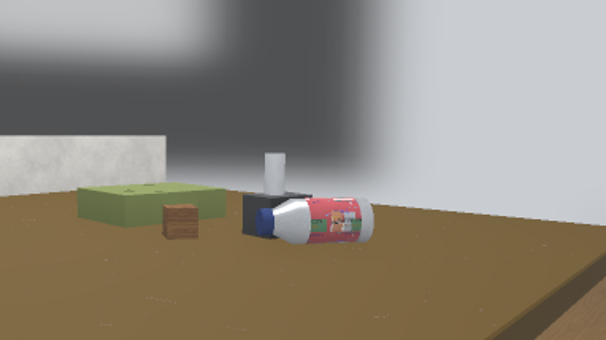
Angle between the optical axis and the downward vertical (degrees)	86
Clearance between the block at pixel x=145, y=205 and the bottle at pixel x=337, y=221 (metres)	0.180
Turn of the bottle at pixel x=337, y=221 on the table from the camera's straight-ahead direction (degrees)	70
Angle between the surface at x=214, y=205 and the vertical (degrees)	0
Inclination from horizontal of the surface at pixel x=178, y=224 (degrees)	90
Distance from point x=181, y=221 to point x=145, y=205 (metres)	0.114
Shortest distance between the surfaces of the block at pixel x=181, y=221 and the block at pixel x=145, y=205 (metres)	0.071
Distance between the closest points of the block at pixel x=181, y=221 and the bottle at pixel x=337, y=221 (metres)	0.070
